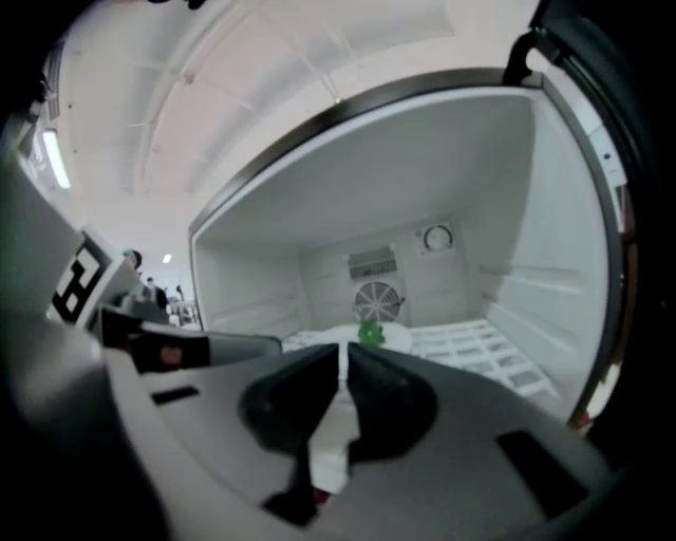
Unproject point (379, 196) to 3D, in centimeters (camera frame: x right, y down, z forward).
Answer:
(3.9, -7.1, 15.1)

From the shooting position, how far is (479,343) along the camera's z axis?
140 millimetres

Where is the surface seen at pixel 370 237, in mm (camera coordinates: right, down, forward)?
(52, -51, 277)

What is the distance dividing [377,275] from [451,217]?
156mm

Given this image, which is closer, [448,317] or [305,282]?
[448,317]

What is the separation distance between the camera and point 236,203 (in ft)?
0.396

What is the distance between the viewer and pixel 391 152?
0.299 ft

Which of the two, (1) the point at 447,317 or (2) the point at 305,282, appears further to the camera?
(2) the point at 305,282

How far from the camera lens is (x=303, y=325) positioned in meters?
0.334

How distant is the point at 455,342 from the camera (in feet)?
0.528

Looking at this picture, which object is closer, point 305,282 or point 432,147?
point 432,147

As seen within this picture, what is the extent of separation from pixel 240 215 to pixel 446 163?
192 millimetres

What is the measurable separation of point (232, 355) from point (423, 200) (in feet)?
0.781

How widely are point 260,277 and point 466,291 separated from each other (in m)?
0.346

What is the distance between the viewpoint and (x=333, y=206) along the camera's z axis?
16.2 centimetres

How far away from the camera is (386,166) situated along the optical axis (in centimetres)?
10.5

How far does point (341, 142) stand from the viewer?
0.264 ft
